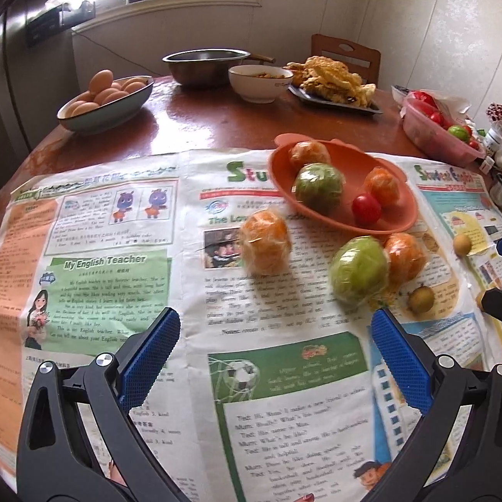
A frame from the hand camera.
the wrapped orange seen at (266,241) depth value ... 14.7 centimetres
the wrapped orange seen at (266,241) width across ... 3.3 centimetres
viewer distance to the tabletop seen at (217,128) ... 29.5 centimetres
